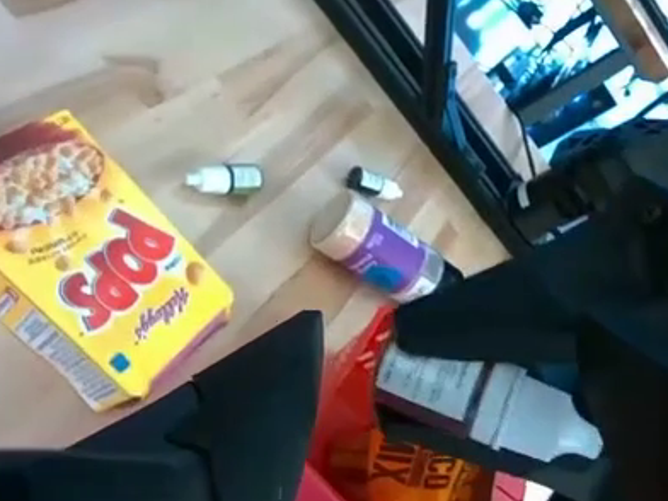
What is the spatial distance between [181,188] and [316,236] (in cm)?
9.2

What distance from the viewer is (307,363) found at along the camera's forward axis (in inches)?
3.72

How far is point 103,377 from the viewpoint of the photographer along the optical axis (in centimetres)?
25.3

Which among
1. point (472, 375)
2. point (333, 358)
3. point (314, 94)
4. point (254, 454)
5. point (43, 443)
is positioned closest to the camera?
point (254, 454)

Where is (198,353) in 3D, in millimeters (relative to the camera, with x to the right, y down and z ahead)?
(-73, 57, 318)

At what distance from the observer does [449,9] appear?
43.7 cm

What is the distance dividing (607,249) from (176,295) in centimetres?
20.7

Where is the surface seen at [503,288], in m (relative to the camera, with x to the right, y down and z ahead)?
(0.038, 0.008, 0.119)

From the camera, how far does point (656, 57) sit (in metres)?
1.231

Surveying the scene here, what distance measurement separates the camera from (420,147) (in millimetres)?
510

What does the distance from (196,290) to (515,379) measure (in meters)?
0.202

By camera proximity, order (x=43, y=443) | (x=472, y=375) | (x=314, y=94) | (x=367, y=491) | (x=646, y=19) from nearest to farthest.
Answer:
(x=472, y=375), (x=43, y=443), (x=367, y=491), (x=314, y=94), (x=646, y=19)

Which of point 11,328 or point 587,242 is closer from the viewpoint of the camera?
point 587,242

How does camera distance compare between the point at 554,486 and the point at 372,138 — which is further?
the point at 372,138

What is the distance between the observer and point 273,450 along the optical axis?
0.262ft

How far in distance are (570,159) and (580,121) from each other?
176.9cm

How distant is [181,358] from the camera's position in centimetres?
27.2

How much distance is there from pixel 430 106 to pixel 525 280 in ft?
1.329

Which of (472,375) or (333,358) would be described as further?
(333,358)

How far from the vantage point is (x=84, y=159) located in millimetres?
274

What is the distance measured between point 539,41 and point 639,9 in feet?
3.809

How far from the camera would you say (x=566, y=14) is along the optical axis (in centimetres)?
232.8

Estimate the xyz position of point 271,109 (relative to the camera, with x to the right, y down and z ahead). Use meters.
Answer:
(-0.044, -0.104, 0.416)
